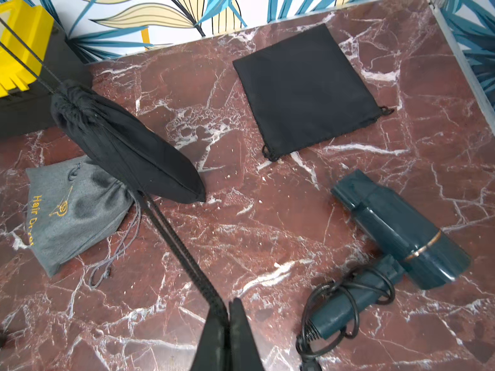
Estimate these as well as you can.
The black drawstring pouch located at <310, 98> measures 20 centimeters across.
Seen from the camera, the black drawstring pouch located at <310, 98> lies at a depth of 42 centimeters.
